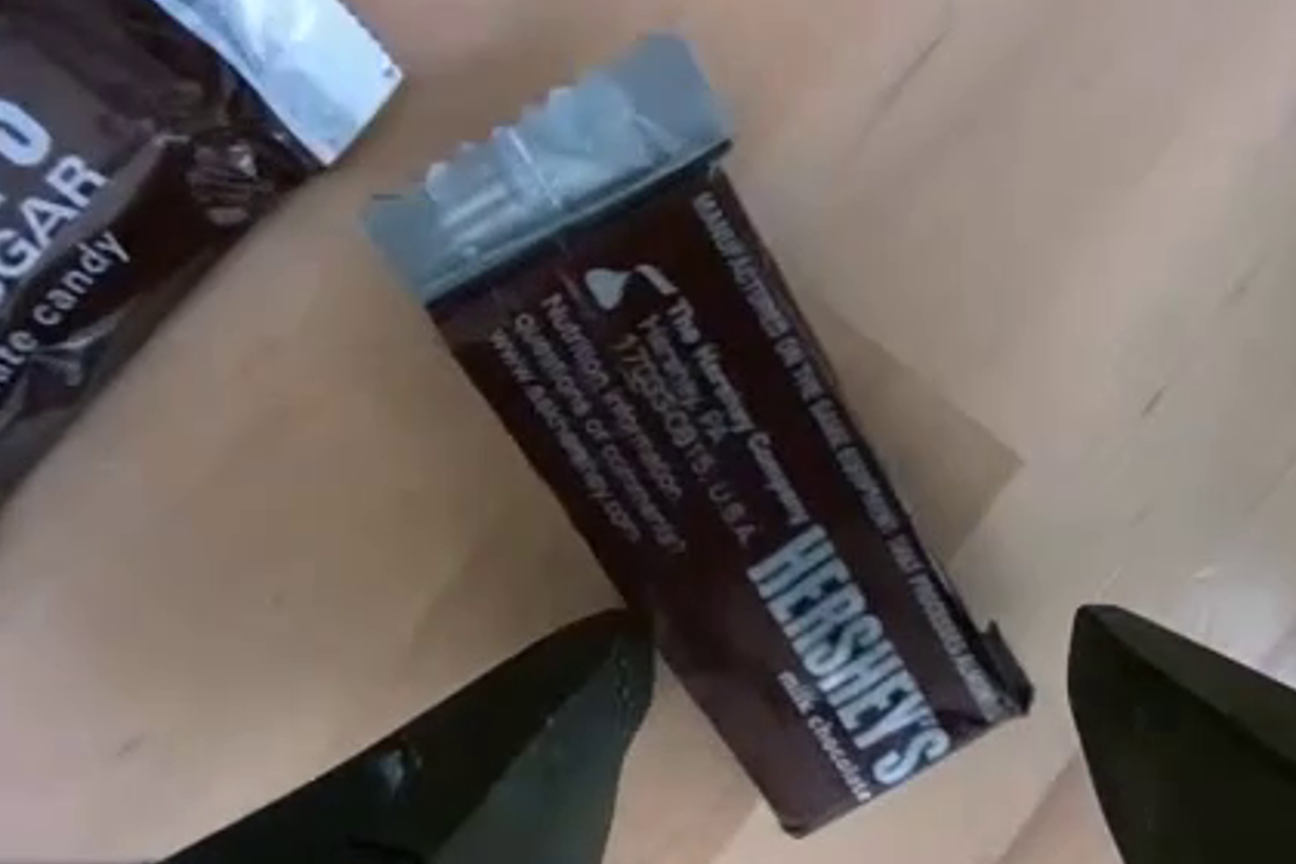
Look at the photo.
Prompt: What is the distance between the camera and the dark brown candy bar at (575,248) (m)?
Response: 0.086 m.

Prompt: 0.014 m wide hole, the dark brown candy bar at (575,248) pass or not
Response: no

